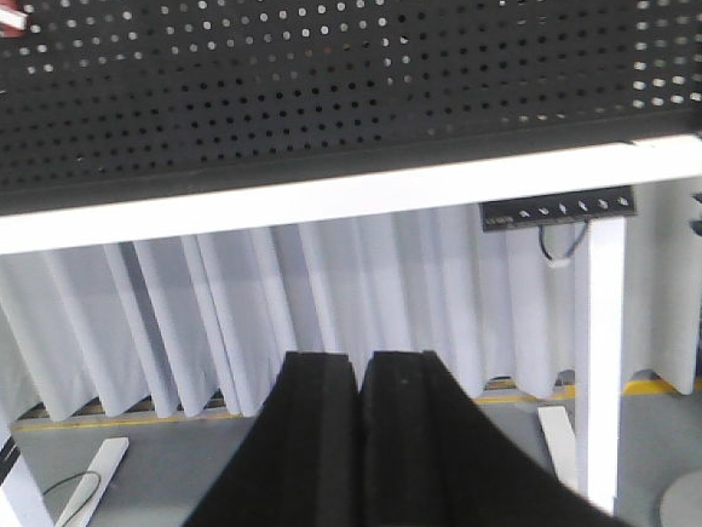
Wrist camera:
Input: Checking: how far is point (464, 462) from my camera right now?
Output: 3.3 in
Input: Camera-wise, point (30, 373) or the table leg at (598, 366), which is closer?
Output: the table leg at (598, 366)
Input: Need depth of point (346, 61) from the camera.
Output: 19.7 in
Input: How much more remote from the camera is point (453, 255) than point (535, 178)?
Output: 31.8 in
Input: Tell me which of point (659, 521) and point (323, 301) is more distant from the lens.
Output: point (323, 301)
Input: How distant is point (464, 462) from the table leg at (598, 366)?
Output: 35.6 in
